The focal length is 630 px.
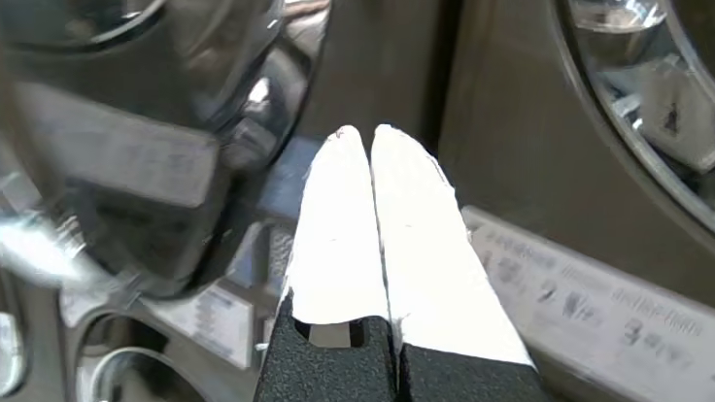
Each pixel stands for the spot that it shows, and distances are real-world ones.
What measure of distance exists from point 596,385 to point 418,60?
311mm

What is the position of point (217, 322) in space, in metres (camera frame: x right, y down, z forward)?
(-0.188, 0.161, 0.838)

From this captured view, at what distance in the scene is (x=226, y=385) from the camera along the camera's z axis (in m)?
0.883

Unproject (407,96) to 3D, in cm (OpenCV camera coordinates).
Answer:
(4.6, -9.9, 59.7)

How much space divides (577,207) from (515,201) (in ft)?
0.164

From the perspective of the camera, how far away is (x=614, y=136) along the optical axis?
0.445m

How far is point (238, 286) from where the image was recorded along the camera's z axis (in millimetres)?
786

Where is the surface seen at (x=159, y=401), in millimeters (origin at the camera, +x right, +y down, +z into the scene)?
(-324, 327, 1026)

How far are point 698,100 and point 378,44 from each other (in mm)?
273

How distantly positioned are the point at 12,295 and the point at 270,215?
2.726 ft

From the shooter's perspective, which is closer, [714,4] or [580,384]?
[714,4]

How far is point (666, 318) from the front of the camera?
1.524 ft

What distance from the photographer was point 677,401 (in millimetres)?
479

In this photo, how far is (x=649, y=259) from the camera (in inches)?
18.05

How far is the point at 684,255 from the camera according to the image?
1.452ft

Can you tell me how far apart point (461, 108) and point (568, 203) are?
11.5 centimetres

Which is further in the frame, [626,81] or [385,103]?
[385,103]

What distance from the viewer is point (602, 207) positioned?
1.533ft

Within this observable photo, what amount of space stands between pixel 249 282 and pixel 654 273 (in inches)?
18.43

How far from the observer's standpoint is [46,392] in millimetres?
1324

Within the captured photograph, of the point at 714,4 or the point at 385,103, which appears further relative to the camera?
the point at 385,103
